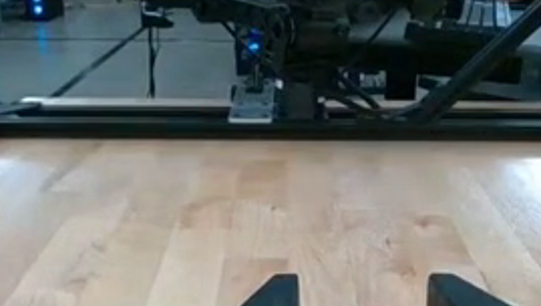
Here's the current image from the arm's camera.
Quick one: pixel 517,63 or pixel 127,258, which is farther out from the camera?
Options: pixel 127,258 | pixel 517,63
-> pixel 517,63
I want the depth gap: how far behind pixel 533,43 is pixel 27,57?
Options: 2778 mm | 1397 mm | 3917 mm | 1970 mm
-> 3917 mm
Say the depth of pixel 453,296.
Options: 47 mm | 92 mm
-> 92 mm
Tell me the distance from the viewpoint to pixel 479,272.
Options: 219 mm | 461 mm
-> 461 mm
